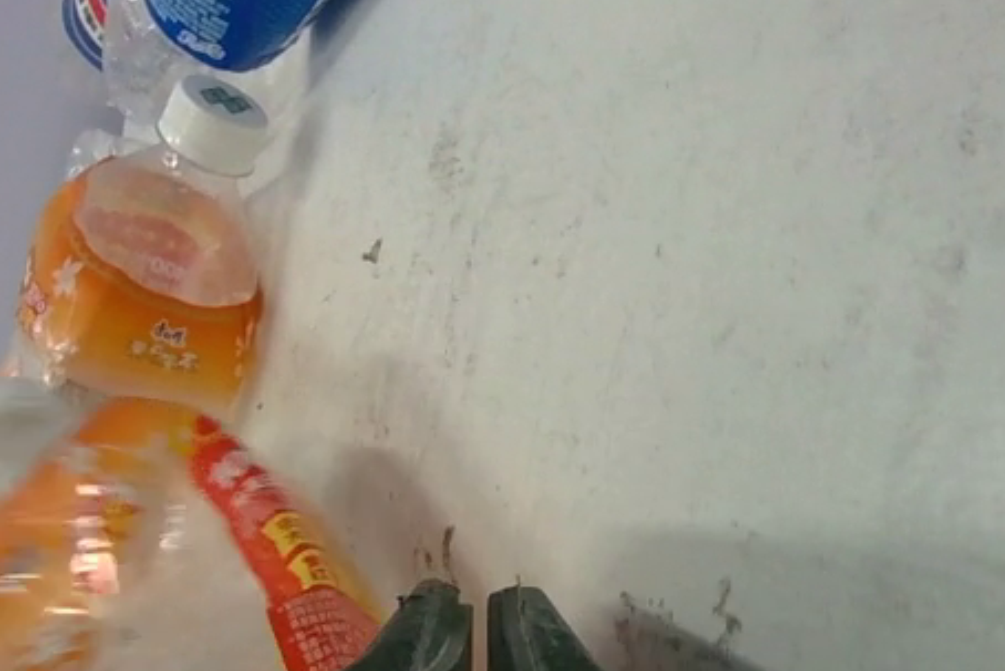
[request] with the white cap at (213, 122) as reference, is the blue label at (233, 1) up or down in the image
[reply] up
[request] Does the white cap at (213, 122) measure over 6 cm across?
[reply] no
